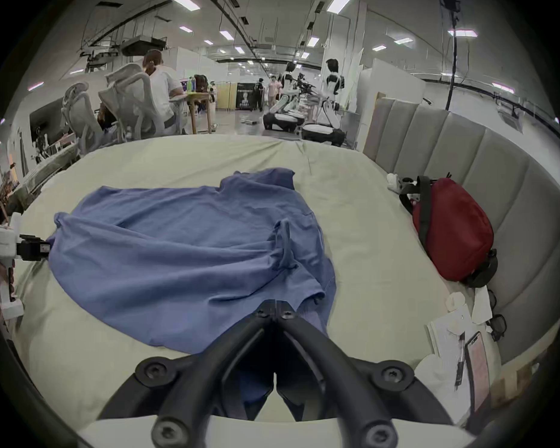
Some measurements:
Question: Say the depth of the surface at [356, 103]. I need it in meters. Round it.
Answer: 2.47 m

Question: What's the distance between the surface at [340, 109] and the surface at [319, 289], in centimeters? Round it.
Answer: 315 cm

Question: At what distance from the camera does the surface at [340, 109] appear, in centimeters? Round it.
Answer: 239 cm

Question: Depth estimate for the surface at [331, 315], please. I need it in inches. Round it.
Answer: 7 in

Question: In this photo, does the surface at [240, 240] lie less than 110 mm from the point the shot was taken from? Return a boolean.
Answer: false

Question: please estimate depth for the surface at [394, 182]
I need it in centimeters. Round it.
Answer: 49 cm

